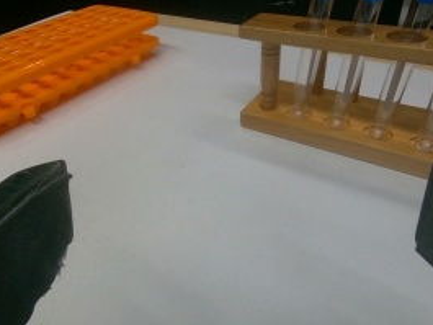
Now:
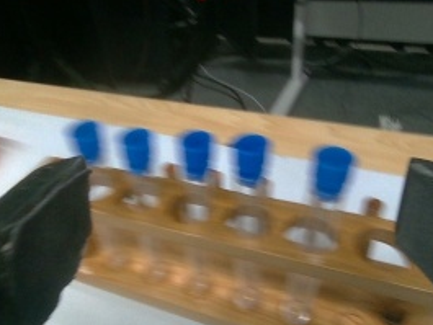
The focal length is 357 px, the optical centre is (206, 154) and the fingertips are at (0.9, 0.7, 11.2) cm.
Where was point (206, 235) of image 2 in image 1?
[431, 49]
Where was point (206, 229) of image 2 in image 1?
[430, 45]
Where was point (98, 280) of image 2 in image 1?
[279, 126]
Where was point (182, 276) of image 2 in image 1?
[361, 126]
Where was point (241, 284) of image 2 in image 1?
[422, 137]
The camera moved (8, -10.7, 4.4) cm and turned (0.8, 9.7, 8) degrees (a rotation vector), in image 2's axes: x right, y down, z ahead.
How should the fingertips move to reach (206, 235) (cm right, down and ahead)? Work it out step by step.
Match in image 1: (431, 49)
Lens distortion: small
Without the rotation = (431, 49) rotated by (-0.8, -9.7, -8) degrees = (339, 39)
Disparity in y = 39 - 235 = -196 px
Pixels from centre = 39 - 154 = -115 px
Depth = (focal length * move down - pixels from centre * move ahead) / disparity = (357 * (-10.7) - (-115) * 4.4) / (-196) = (-3819.9 - (-506)) / (-196) = -3313.9 / (-196) = 16.9 cm
Right of the camera = (x - centre x) * depth / focal length = (206 - 206) * 16.9 / 357 = 0.0 cm
Down from the camera = (y - centre y) * depth / focal length = (235 - 154) * 16.9 / 357 = 3.8 cm
Offset = (right, down, depth) - fingertips = (0.0, 3.8, 16.9) - (0.9, 0.7, 11.2) = (-0.9, 3.1, 5.7) cm
Between the fingers? no
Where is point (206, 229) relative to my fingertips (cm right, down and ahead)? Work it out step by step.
Match in image 1: (430, 45)
Lens distortion: small
Without the rotation = (430, 45) rotated by (-0.8, -9.7, -8) degrees = (338, 35)
Disparity in y = 35 - 229 = -194 px
Pixels from centre = 35 - 154 = -119 px
Depth = (focal length * move down - pixels from centre * move ahead) / disparity = (357 * (-10.7) - (-119) * 4.4) / (-194) = (-3819.9 - (-523.6)) / (-194) = -3296.3 / (-194) = 17.0 cm
Right of the camera = (x - centre x) * depth / focal length = (206 - 206) * 17.0 / 357 = 0.0 cm
Down from the camera = (y - centre y) * depth / focal length = (229 - 154) * 17.0 / 357 = 3.6 cm
Offset = (right, down, depth) - fingertips = (0.0, 3.6, 17.0) - (0.9, 0.7, 11.2) = (-0.9, 2.9, 5.8) cm
Between the fingers? no
